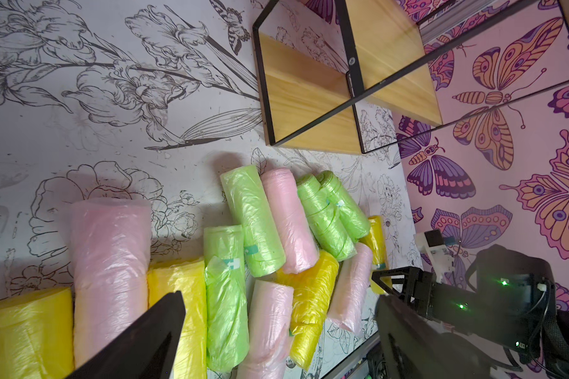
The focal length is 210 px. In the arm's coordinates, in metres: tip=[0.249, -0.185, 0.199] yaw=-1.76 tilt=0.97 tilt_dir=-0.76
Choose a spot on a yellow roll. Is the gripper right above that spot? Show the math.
Yellow roll: at (31, 319)
Where the gripper would land: (188, 279)
Error right in the image ≈ -0.097 m
Error up in the image ≈ -0.018 m
Image right, in the arm's axes = (cos(yaw), sin(yaw)) = (cos(-1.76), sin(-1.76)) = (-0.188, -0.982)
Image up, in the arm's axes = (-sin(yaw), cos(yaw)) = (0.982, -0.188)
Move = error right * image right + error up * image up = -0.097 * (-0.188, -0.982) + (-0.018) * (0.982, -0.188) = (0.001, 0.099) m
Goal = tip + move = (0.249, -0.185) + (0.001, 0.099) = (0.250, -0.086) m
Distance to move = sqrt(0.001^2 + 0.099^2) = 0.099 m
Lined up (within 0.02 m)? 0.099 >= 0.02, so no
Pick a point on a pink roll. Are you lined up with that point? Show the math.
Pink roll: at (278, 179)
Where the gripper would land: (188, 279)
Error right in the image ≈ 0.109 m
Error up in the image ≈ 0.119 m
Image right, in the arm's axes = (cos(yaw), sin(yaw)) = (cos(-1.76), sin(-1.76)) = (-0.188, -0.982)
Image up, in the arm's axes = (-sin(yaw), cos(yaw)) = (0.982, -0.188)
Move = error right * image right + error up * image up = 0.109 * (-0.188, -0.982) + 0.119 * (0.982, -0.188) = (0.096, -0.129) m
Goal = tip + move = (0.249, -0.185) + (0.096, -0.129) = (0.345, -0.314) m
Distance to move = sqrt(0.096^2 + (-0.129)^2) = 0.161 m
Lined up (within 0.02 m)? 0.161 >= 0.02, so no
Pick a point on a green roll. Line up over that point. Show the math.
Green roll: at (242, 184)
Where the gripper would land: (188, 279)
Error right in the image ≈ 0.052 m
Error up in the image ≈ 0.100 m
Image right, in the arm's axes = (cos(yaw), sin(yaw)) = (cos(-1.76), sin(-1.76)) = (-0.188, -0.982)
Image up, in the arm's axes = (-sin(yaw), cos(yaw)) = (0.982, -0.188)
Move = error right * image right + error up * image up = 0.052 * (-0.188, -0.982) + 0.100 * (0.982, -0.188) = (0.088, -0.070) m
Goal = tip + move = (0.249, -0.185) + (0.088, -0.070) = (0.337, -0.255) m
Distance to move = sqrt(0.088^2 + (-0.070)^2) = 0.112 m
Already lined up (within 0.02 m)? 0.112 >= 0.02, so no
